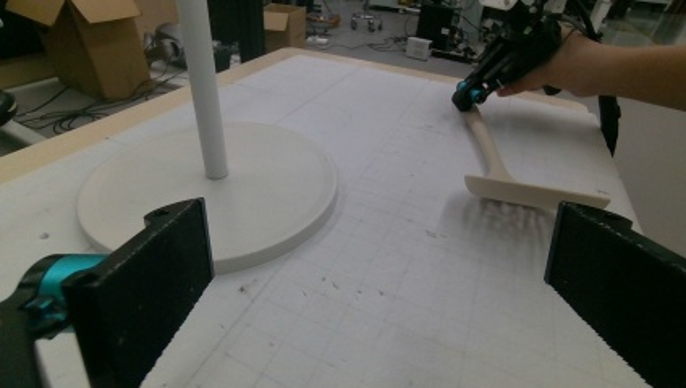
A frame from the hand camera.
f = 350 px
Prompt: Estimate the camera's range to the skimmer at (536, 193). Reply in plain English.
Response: Estimated at 0.29 metres.

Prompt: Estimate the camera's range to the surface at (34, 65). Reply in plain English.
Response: Estimated at 2.07 metres.

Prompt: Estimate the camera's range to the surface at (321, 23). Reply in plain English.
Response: Estimated at 3.40 metres.

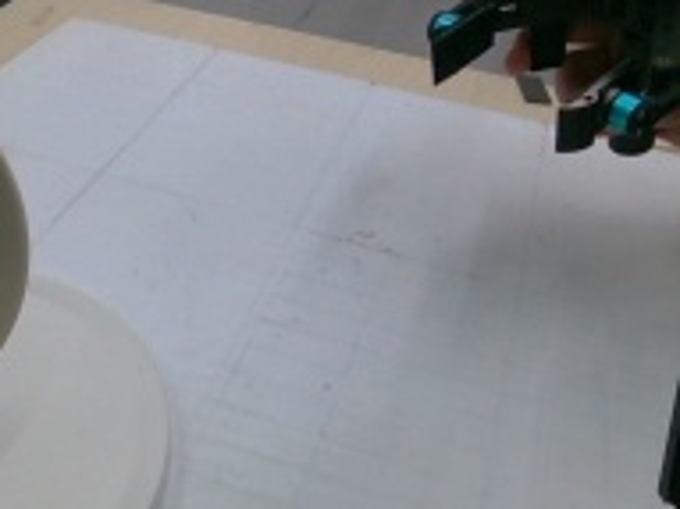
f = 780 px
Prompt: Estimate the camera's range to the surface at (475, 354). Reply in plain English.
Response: Estimated at 0.39 metres.

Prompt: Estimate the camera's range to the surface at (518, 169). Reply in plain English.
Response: Estimated at 0.53 metres.

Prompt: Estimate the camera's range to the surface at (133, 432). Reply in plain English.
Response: Estimated at 0.30 metres.

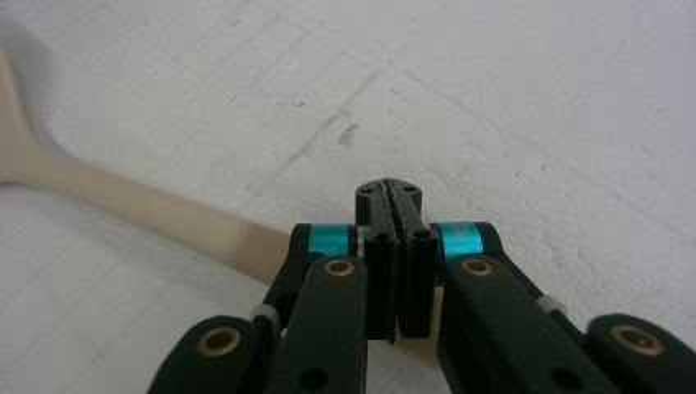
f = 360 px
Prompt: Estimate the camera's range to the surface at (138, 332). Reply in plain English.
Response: Estimated at 0.11 metres.

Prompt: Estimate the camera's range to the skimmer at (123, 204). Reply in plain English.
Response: Estimated at 0.13 metres.

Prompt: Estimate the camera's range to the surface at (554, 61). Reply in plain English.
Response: Estimated at 0.15 metres.

